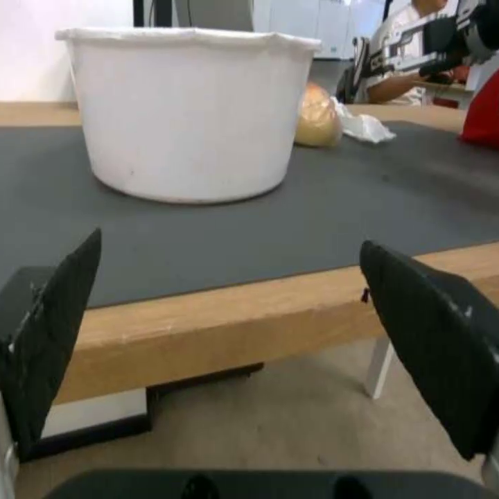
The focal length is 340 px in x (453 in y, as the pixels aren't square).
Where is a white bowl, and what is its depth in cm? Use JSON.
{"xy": [188, 111], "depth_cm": 23.9}
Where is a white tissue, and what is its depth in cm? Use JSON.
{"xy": [364, 127], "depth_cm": 51.8}
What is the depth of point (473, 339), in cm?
7.7
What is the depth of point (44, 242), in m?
0.22
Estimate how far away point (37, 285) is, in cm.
9.1
